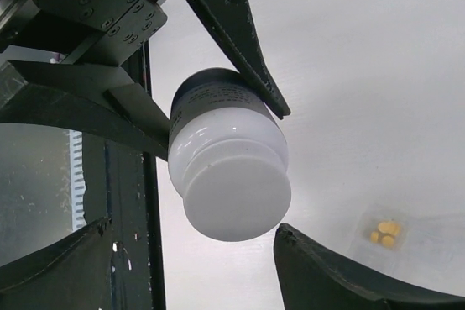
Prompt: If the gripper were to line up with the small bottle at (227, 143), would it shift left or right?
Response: Right

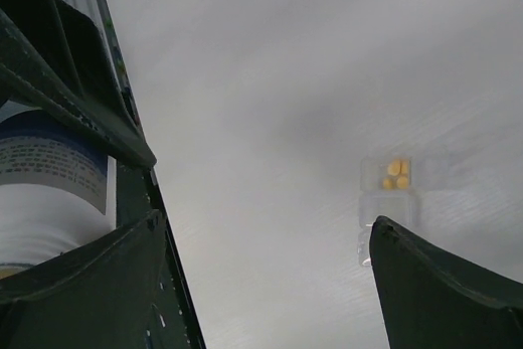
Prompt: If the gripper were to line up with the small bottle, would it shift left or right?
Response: Left

